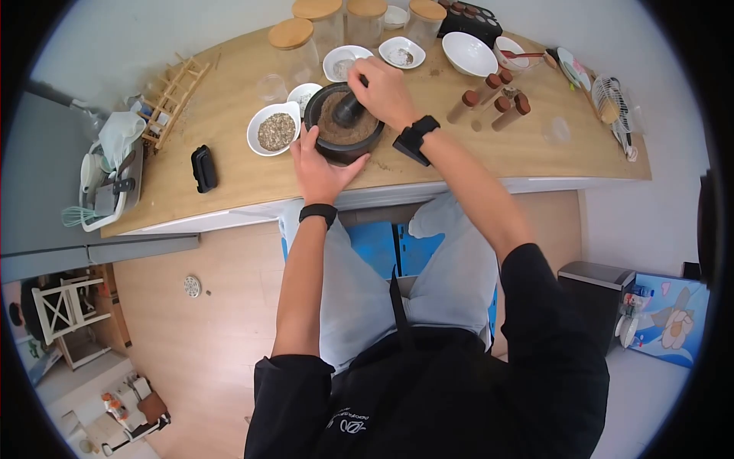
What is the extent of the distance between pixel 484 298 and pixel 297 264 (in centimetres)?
43.4

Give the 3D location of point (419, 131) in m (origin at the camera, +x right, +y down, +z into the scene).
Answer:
(0.087, -0.137, 0.303)

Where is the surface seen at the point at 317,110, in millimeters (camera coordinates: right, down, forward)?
(-71, -212, 377)

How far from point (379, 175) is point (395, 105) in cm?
17.9

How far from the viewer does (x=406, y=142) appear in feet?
1.122

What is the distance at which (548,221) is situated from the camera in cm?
117.8

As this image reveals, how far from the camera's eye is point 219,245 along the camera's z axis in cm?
119.7

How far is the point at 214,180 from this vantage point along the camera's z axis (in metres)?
0.437

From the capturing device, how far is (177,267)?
1209 mm

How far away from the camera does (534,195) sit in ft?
3.478

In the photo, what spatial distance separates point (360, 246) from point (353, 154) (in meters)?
0.720

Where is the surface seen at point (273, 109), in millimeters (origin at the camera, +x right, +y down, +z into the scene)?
(-167, -240, 408)

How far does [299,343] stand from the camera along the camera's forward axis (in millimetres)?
252

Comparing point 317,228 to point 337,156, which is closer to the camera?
point 317,228

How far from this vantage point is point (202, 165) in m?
0.442

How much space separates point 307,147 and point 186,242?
130.3cm

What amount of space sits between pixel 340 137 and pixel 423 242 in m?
0.723

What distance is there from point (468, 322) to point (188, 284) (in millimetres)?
1542

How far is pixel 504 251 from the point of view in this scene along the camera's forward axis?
0.268 meters
